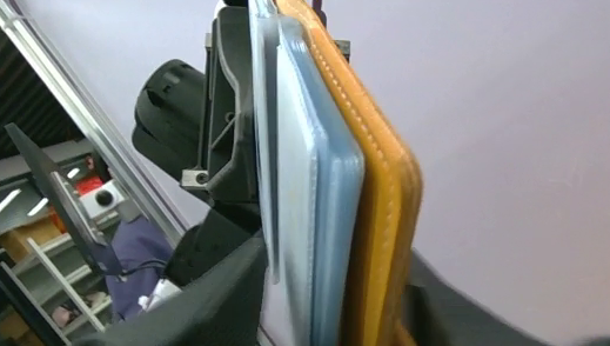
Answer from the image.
Point (323, 338) or point (444, 5): which one is nearer the camera?
point (323, 338)
Tell me the distance between point (384, 140) and point (176, 240). Answer in inches. Just the number.
28.3
How far is point (115, 104) from me, looking through this camera (inches)? Just the number.
30.1
In the actual world, point (98, 111) is how far from point (323, 338) (inches)? Just the number.
29.5
what is distance of point (384, 140) to the camera
Answer in inches. Just the number.
3.2
Is point (98, 111) in excess of 60 in from the lens? True or false?
False
